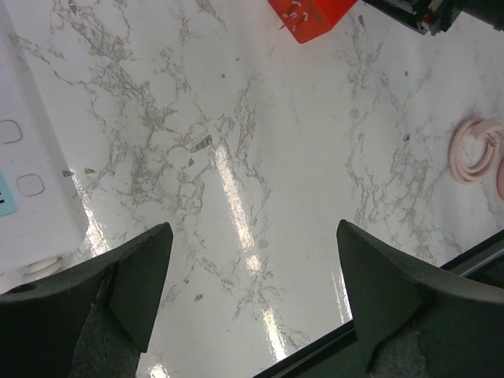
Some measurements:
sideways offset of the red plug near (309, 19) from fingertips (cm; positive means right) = 5.2
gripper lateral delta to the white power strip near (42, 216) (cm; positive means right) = -16.8
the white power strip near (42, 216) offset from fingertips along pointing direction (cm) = 5.9
